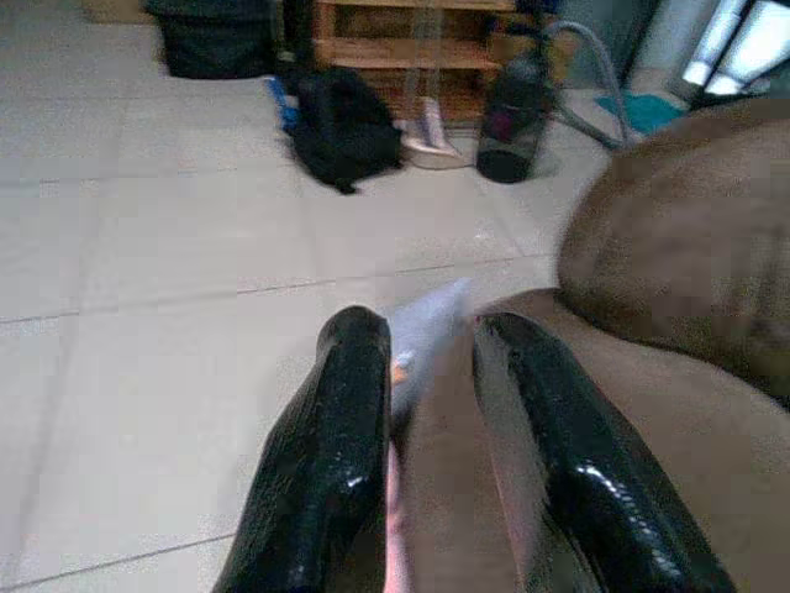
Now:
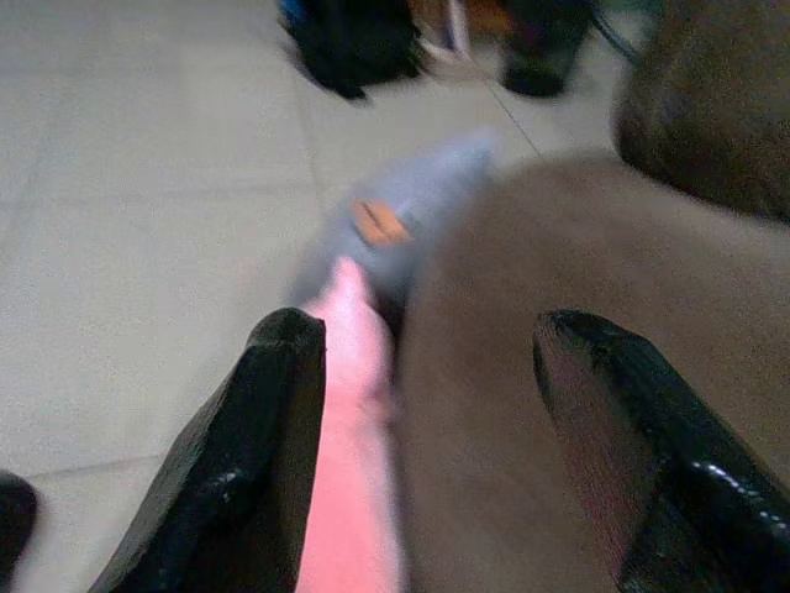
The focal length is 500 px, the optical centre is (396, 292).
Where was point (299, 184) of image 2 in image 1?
[303, 281]
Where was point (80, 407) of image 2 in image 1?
[135, 500]
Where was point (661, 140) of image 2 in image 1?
[582, 295]
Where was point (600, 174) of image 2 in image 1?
[542, 315]
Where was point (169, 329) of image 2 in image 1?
[202, 425]
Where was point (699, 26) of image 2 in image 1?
[600, 224]
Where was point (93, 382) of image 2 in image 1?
[143, 477]
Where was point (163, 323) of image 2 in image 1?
[197, 420]
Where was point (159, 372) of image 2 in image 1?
[197, 465]
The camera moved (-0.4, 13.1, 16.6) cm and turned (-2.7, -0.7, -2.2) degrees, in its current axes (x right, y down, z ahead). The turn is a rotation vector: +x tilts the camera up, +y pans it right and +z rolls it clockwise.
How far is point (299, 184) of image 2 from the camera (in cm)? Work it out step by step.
Match in image 1: (303, 281)
Lens distortion: small
Without the rotation = (303, 281) rotated by (2.7, 0.7, 2.2) degrees = (310, 254)
Parallax in y = 254 - 184 = 70 px
Pixels from centre = 254 - 292 = -38 px
Depth = (focal length * move down - pixels from centre * move ahead) / parallax = (500 * 13.1 - (-38) * 16.6) / 70 = (6550 - (-630.8)) / 70 = 7180.8 / 70 = 102.6 cm
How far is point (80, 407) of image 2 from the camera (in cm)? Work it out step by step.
Match in image 1: (135, 500)
Lens distortion: small
Without the rotation = (135, 500) rotated by (2.7, 0.7, 2.2) degrees = (140, 462)
Parallax in x = 140 - 80 = 60 px
Pixels from centre = 140 - 396 = -256 px
Depth = (focal length * move right - pixels from centre * move ahead) / parallax = (500 * (-0.4) - (-256) * 16.6) / 60 = (-200 - (-4249.6)) / 60 = 4049.6 / 60 = 67.5 cm
